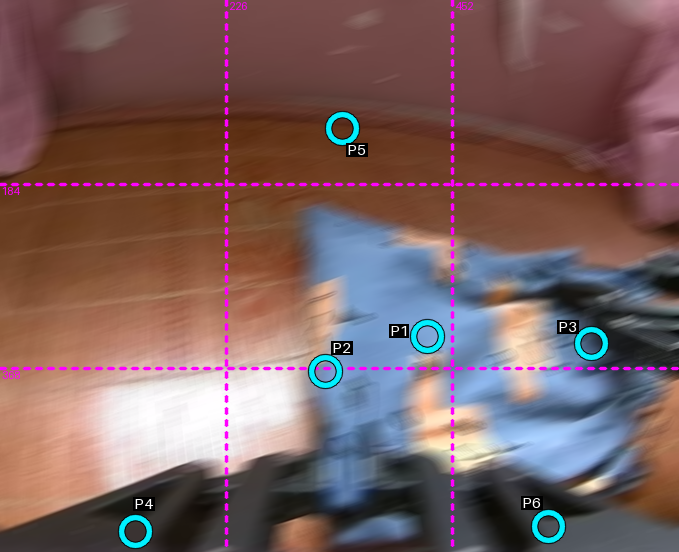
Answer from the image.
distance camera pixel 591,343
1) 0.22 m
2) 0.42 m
1) 0.22 m
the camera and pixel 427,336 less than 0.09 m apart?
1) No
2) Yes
1) No
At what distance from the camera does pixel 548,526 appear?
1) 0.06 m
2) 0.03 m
1) 0.06 m
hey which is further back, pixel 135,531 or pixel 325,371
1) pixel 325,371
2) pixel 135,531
1) pixel 325,371
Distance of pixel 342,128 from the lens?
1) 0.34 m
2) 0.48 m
2) 0.48 m
